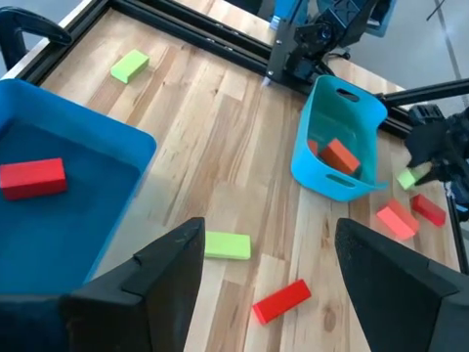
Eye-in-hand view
> Suppose the orange block at pixel (396, 216) is to be moved into the red block at pixel (33, 179)'s column of the photo. Is the needed shift toward the left?
Yes
> To wedge a folded napkin into the gap between the red block at pixel (33, 179) and the orange block at pixel (396, 216), which side of the orange block at pixel (396, 216) should it go against, from the camera's view: left or right?
Left
> If a level laser beam moves upward across the image from its bottom, which of the orange block at pixel (396, 216) or the yellow-green block at pixel (133, 63) does it cross first?
The orange block
> After a quarter turn to the right, which edge would the yellow-green block at pixel (133, 63) be closer to, the bottom or top?
Top
